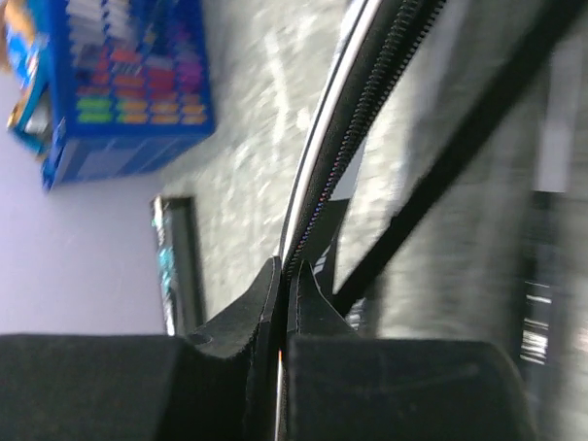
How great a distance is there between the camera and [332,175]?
0.372ft

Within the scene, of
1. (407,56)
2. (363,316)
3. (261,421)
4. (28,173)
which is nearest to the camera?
(261,421)

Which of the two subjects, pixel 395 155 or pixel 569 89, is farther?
pixel 395 155

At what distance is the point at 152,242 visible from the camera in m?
0.821

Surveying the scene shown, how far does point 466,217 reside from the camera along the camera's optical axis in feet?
0.842

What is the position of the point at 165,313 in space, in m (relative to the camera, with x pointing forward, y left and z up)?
(0.650, 0.217, -0.157)

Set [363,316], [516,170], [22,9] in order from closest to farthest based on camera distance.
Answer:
[516,170] → [363,316] → [22,9]

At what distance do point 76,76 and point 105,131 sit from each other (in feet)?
0.220

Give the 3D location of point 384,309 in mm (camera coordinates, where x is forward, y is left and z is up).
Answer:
(326, -78, -76)

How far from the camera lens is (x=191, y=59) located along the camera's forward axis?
55.1 cm

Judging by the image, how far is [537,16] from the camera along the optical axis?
0.211 m

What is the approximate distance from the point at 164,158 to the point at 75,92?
250mm

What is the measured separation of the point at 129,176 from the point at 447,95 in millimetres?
709

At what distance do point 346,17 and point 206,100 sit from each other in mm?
286

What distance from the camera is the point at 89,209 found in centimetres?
76.5

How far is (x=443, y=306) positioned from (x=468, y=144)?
0.118 meters

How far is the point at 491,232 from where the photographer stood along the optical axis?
0.244 metres

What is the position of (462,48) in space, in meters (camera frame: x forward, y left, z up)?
(0.249, -0.112, 0.115)

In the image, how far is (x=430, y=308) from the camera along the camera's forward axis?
0.288 meters

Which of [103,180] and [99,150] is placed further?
[103,180]

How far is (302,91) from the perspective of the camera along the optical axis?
15.48 inches

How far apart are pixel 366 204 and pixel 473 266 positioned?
0.107 m

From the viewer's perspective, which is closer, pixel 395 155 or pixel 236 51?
pixel 395 155
